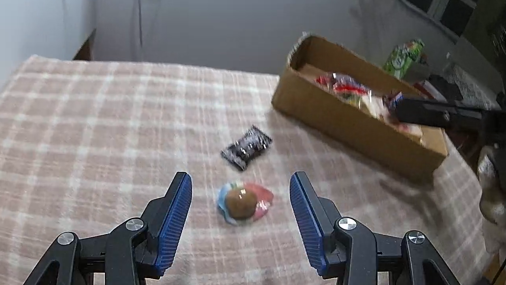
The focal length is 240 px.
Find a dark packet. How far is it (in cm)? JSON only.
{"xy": [246, 147], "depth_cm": 24.3}
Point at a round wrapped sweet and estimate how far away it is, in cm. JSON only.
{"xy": [244, 202], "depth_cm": 18.9}
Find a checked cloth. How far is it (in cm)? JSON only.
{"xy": [87, 129], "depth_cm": 21.4}
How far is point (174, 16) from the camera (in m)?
0.65
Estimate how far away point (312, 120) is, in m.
0.29
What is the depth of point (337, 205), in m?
0.22
